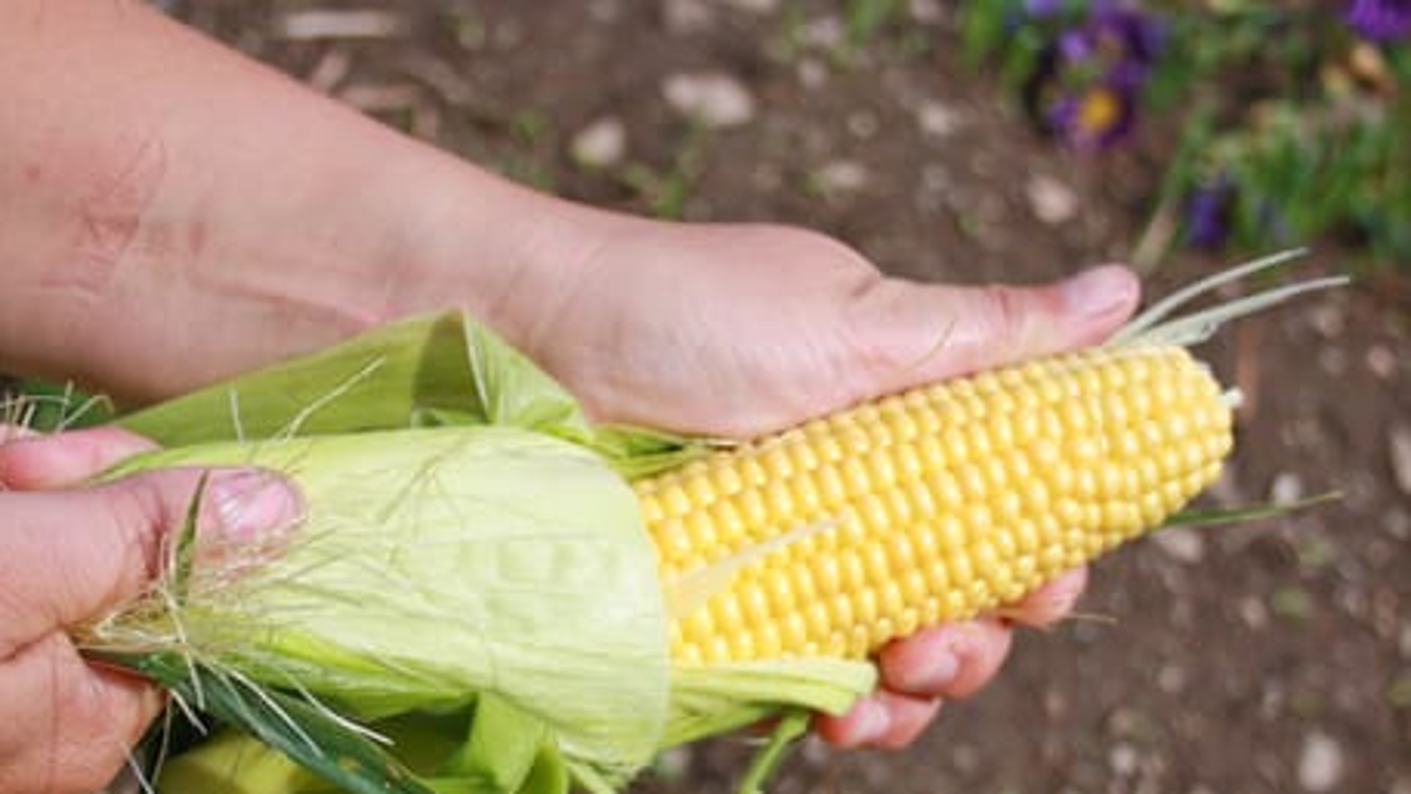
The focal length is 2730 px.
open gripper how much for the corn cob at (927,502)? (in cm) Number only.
4.8
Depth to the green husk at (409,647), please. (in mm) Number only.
512
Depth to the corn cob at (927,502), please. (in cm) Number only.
57.5
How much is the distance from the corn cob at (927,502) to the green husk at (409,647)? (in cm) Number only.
12.6
